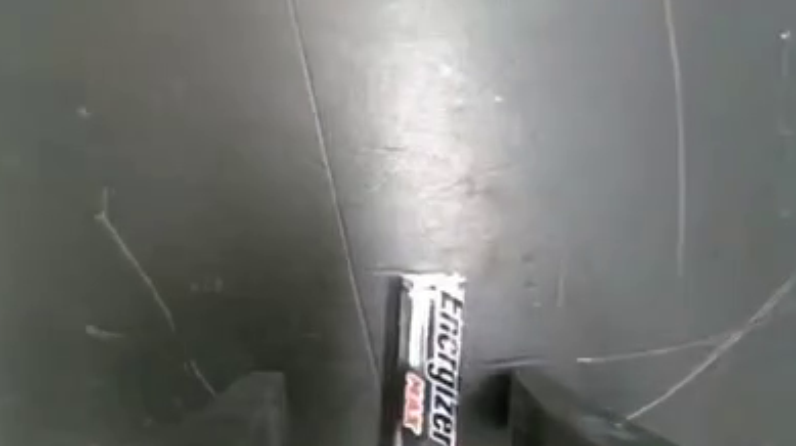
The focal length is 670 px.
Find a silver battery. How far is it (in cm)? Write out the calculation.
Pixel: (426, 434)
Opposite edges: (382, 408), (457, 412)
Span in pixels = √((457 − 382)² + (412 − 408)²) = 75 px
Real span ≈ 1.2 cm
Depth = focal length × real span / span in pixels = 670 × 1.2 / 75 = 10.7 cm
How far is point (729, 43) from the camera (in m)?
0.104
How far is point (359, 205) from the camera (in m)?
0.103
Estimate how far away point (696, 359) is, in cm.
10.9
